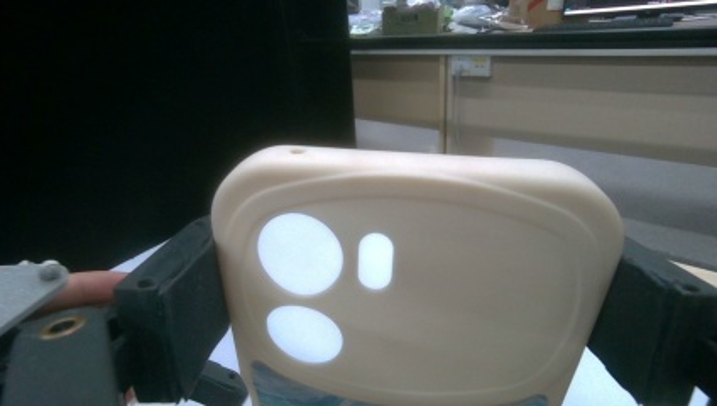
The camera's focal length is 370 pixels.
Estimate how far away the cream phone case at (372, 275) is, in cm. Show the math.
Real size ≈ 8.1 cm
Opposite edges: (224, 275), (611, 275)
Size in the image = 611 - 224 = 387 px
Distance from the camera = focal length * real size / size in the image = 370 * 8.1 / 387 = 7.7 cm
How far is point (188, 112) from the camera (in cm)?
106.0
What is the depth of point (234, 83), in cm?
124.6
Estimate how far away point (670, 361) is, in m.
0.067
